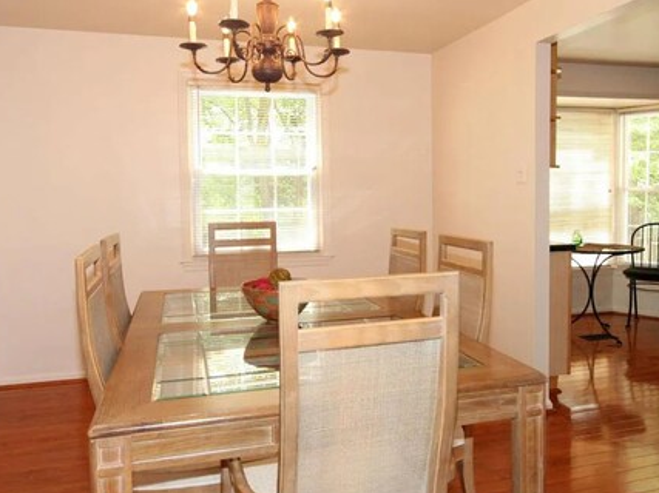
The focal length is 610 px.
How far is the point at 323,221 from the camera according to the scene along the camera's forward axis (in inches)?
176

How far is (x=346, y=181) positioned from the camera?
449 cm

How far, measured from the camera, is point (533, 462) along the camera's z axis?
1.62 m

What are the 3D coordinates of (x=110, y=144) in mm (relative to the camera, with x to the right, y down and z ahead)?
(-1438, -673, 4041)

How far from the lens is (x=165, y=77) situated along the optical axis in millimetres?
4107

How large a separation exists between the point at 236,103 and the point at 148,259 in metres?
1.23

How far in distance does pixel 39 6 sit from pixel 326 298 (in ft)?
10.4

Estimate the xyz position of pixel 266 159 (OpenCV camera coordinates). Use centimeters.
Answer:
(-45, -62, 435)

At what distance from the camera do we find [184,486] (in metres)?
1.71

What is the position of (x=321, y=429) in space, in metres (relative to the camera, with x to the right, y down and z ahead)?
(-0.01, 0.35, 1.17)

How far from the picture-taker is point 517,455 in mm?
1621

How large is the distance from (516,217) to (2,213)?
317cm

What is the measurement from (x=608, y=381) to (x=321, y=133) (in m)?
2.58

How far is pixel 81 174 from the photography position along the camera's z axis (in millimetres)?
4005

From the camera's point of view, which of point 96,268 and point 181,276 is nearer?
point 96,268

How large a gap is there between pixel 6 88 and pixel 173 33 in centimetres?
109

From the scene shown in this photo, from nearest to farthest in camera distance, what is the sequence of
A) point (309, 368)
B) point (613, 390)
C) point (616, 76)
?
point (309, 368) → point (613, 390) → point (616, 76)

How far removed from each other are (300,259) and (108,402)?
304cm

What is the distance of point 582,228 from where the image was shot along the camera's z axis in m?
6.16

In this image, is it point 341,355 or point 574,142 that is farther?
point 574,142

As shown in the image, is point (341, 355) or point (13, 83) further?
point (13, 83)

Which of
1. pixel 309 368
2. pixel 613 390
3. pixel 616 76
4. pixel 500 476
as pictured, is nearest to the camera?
pixel 309 368

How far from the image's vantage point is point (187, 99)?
415 centimetres
